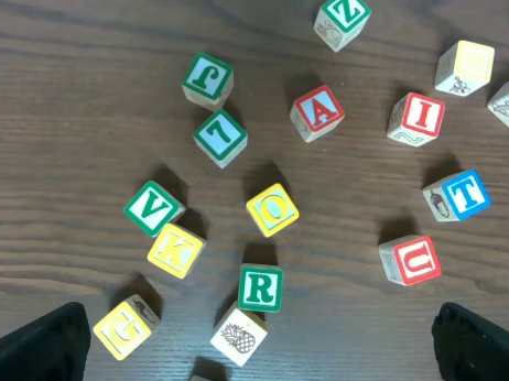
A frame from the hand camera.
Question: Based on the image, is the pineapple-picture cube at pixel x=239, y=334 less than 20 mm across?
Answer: no

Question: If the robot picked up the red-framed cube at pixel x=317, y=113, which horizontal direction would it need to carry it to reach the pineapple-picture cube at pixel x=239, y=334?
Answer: left

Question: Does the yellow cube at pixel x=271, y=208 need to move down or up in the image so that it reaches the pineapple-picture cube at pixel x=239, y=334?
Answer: down

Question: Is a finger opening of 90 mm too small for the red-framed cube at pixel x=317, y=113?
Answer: no

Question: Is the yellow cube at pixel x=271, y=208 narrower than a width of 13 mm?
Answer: no

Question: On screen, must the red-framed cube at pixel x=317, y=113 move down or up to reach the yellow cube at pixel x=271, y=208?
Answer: down

